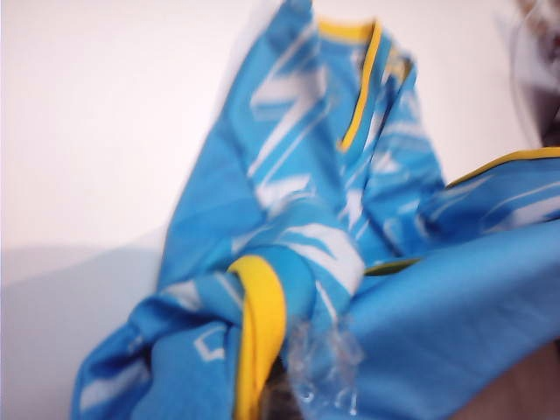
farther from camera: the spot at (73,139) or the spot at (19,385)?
the spot at (73,139)
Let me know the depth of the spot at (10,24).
20.2 cm
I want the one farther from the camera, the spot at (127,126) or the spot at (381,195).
the spot at (381,195)
